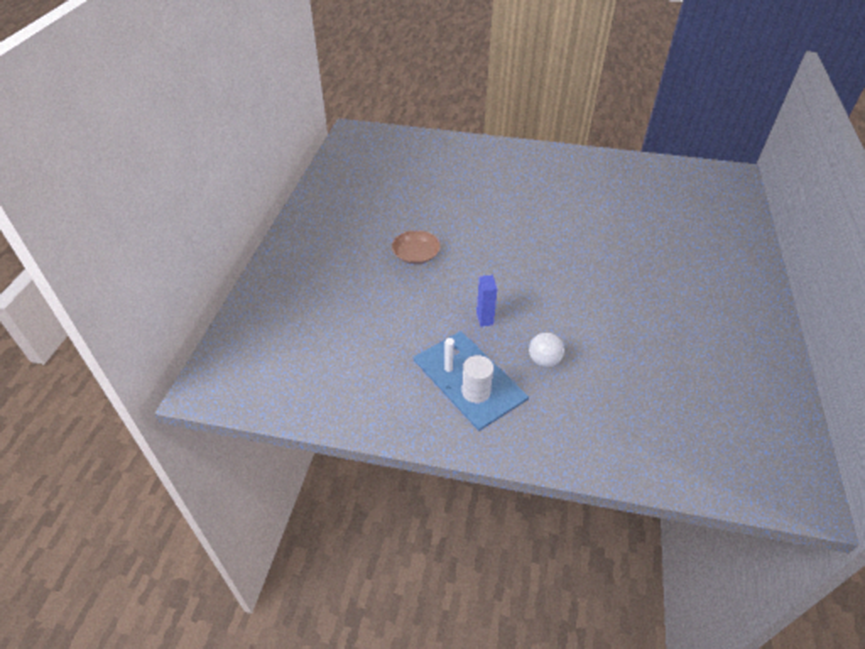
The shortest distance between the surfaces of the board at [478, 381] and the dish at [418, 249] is 0.185 meters.
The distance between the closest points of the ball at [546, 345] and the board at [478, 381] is 0.050 meters.
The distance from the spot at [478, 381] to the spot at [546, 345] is 0.139 meters.
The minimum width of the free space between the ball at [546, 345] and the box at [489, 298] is 0.086 meters.
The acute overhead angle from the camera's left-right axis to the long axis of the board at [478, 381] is 54 deg.
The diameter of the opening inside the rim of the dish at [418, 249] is 0.092 meters.
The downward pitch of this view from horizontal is 47 deg.
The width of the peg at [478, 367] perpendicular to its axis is 0.045 meters.
